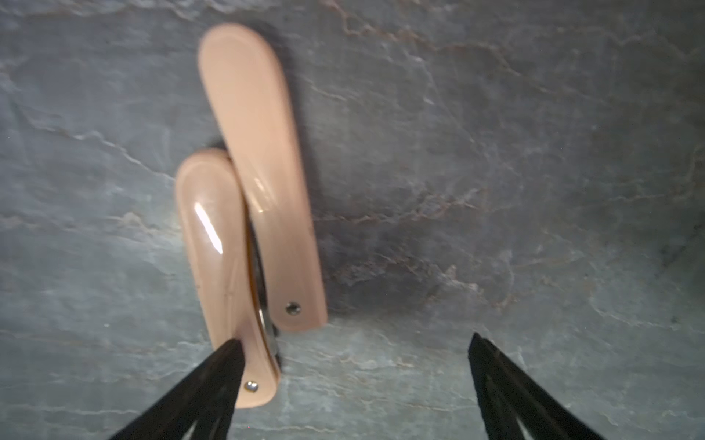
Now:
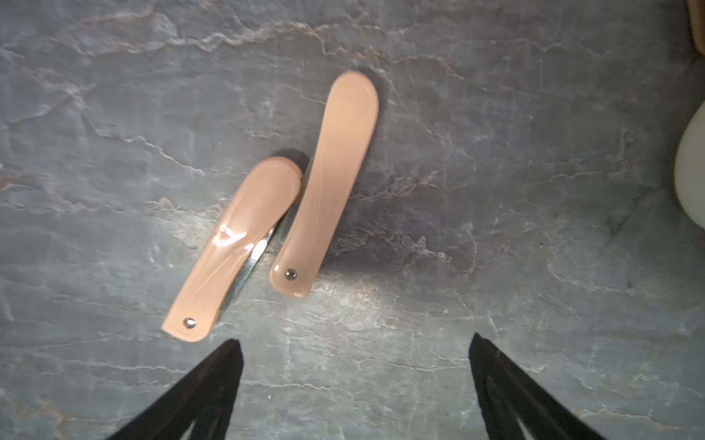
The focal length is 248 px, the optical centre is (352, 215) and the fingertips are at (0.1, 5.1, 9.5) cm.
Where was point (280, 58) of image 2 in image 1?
[287, 34]
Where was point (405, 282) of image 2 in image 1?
[427, 317]
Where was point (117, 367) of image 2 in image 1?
[76, 412]
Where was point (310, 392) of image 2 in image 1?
[311, 435]
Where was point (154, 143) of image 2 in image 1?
[115, 142]
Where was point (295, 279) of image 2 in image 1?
[298, 314]
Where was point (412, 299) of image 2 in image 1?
[434, 335]
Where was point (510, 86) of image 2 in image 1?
[575, 88]
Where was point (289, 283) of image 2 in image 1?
[291, 318]
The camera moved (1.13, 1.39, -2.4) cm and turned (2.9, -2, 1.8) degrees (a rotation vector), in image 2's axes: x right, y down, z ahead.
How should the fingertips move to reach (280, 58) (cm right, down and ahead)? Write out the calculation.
In image 1: (287, 34)
Lens distortion: small
Corrected for the turn = (287, 34) rotated by (-2.9, 2, -1.8) degrees = (293, 56)
Shift in x = 293 - 280 = 13 px
Pixels from centre = 293 - 352 = -59 px
Depth = (focal length * move right - pixels from centre * move ahead) / shift = (248 * 1.13 - (-59) * (-2.4)) / 13 = (280.24 - 141.6) / 13 = 138.64 / 13 = 10.7 cm
Right of the camera: about -3.1 cm
Down from the camera: about -6.4 cm
From the fingertips = (right, down, depth) - fingertips = (-3.1, -6.4, 10.7) - (0.1, 5.1, 9.5) = (-3.2, -11.5, 1.2) cm
Would closing now pinch that exact spot? no
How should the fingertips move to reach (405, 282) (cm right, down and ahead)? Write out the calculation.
In image 1: (427, 317)
Lens distortion: small
Corrected for the turn = (427, 317) rotated by (-2.9, 2, -1.8) degrees = (442, 331)
Shift in y = 331 - 282 = 49 px
Pixels from centre = 331 - 215 = 116 px
Depth = (focal length * move down - pixels from centre * move ahead) / shift = (248 * 1.39 - 116 * (-2.4)) / 49 = (344.72 - (-278.4)) / 49 = 623.12 / 49 = 12.7 cm
Right of the camera: about 2.7 cm
Down from the camera: about 3.2 cm
From the fingertips = (right, down, depth) - fingertips = (2.7, 3.2, 12.7) - (0.1, 5.1, 9.5) = (2.6, -1.9, 3.2) cm
Would closing now pinch that exact spot? no
